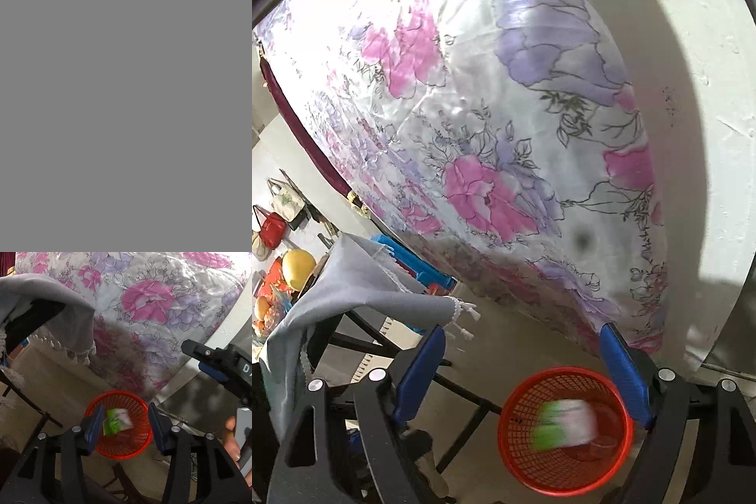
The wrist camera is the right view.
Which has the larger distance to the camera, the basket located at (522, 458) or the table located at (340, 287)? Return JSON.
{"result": "basket"}
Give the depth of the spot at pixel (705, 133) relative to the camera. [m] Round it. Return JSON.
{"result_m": 0.10}
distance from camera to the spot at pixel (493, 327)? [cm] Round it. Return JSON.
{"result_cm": 104}
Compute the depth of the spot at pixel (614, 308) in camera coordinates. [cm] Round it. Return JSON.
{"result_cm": 18}
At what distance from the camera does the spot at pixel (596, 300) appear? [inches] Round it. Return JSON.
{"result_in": 7}
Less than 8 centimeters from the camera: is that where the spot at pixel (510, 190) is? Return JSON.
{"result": false}
